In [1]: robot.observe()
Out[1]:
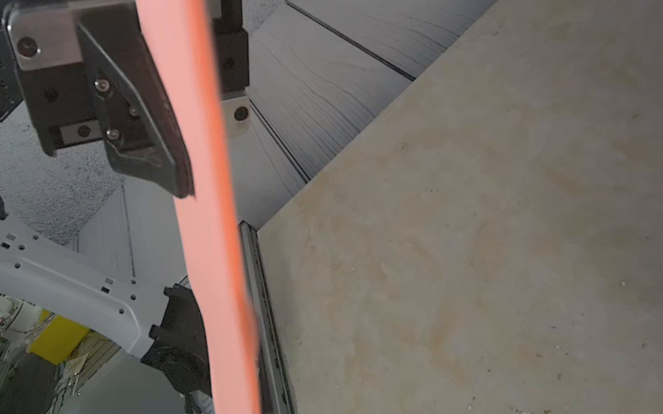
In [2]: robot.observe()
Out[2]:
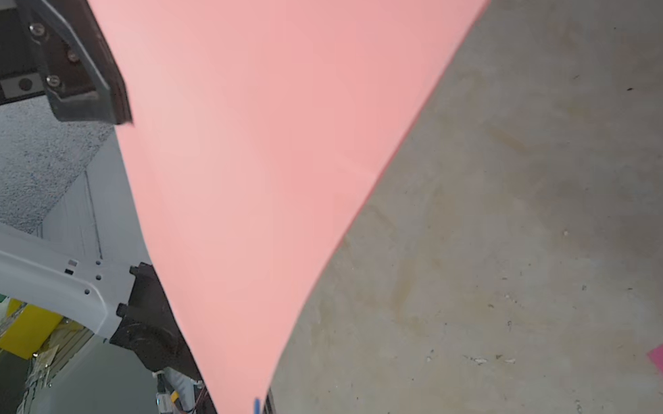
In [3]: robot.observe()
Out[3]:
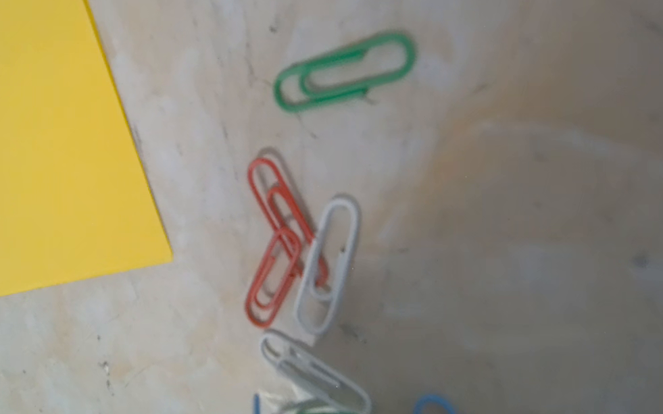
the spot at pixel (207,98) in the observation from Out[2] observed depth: 8.8cm.
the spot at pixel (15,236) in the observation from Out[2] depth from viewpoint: 40.8cm.
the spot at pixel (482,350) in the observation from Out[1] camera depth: 40.6cm.
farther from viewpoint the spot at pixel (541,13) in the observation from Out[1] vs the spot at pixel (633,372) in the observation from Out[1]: The spot at pixel (541,13) in the observation from Out[1].
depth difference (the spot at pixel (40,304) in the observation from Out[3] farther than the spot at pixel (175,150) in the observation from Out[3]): 5.0cm.
